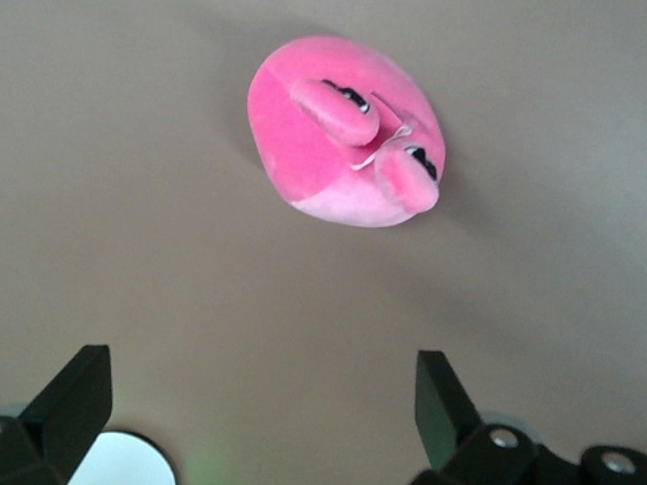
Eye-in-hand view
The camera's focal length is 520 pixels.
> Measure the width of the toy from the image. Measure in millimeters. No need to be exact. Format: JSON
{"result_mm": 145}
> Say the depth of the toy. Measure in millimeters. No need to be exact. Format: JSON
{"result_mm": 332}
